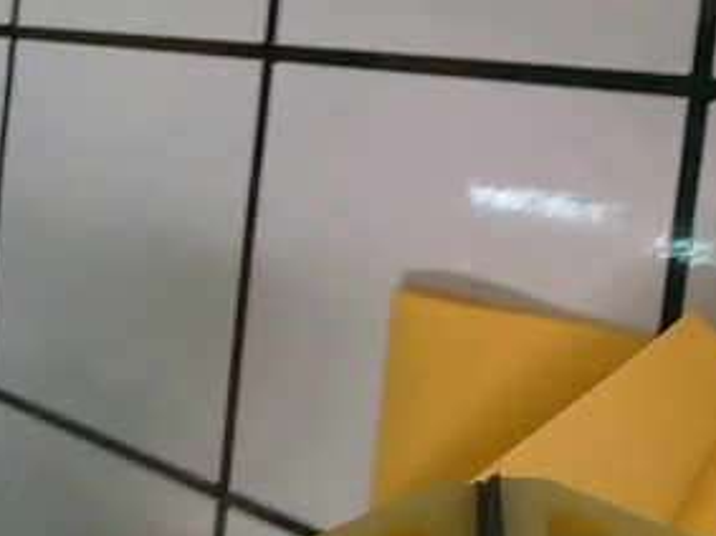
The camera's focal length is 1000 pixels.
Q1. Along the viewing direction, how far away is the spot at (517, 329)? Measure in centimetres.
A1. 18.3 centimetres.

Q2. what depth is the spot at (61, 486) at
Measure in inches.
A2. 10.8 inches.

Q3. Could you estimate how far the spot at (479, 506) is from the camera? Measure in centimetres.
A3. 8.4 centimetres.

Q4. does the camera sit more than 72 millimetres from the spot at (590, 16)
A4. Yes.

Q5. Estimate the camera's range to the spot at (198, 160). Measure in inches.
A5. 9.3 inches.

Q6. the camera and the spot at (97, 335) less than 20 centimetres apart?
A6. No.

